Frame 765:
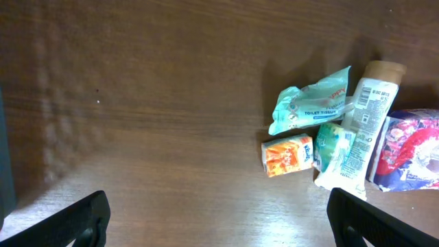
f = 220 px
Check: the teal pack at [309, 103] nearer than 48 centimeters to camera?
Yes.
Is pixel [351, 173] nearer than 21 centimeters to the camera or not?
No.
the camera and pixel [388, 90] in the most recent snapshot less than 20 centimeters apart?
No.
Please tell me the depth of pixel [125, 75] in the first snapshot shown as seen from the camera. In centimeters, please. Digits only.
30.6
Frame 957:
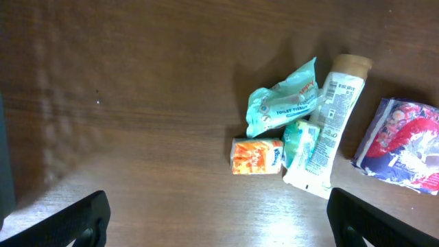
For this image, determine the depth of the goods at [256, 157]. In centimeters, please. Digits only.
32.8
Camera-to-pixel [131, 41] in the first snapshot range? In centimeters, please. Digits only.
29.6
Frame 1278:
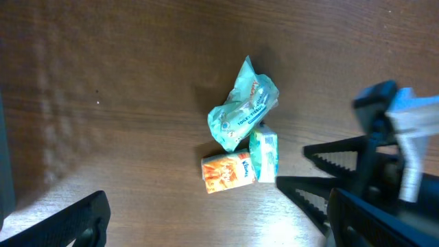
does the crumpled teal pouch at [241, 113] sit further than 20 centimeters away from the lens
Yes.
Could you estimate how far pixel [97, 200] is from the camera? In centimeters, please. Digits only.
8.6
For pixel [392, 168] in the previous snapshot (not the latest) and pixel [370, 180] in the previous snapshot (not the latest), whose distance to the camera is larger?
pixel [370, 180] in the previous snapshot (not the latest)
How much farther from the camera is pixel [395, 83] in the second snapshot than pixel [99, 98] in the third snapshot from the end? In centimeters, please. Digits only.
4.7
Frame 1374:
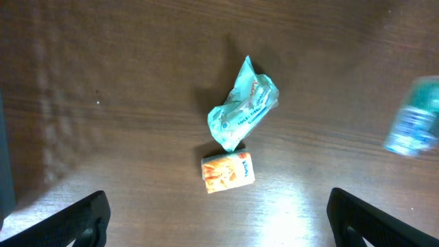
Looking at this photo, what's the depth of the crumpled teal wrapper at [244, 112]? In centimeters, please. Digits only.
29.4
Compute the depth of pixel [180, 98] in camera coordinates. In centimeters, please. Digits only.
32.2
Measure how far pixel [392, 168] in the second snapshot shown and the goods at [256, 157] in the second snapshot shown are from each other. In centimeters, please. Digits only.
20.4
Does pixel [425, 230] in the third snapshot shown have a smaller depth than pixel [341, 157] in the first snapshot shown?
Yes.
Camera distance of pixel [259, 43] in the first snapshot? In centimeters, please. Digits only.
31.6
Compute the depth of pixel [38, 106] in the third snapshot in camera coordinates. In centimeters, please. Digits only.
30.2
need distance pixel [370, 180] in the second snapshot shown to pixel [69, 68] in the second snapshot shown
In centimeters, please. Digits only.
51.5
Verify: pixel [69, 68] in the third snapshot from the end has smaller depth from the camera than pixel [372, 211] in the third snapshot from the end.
No.
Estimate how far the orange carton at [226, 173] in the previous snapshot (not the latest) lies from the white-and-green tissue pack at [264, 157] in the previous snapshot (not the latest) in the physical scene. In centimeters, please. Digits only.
6.5
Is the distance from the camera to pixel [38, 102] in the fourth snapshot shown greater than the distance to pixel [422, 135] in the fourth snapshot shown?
Yes.
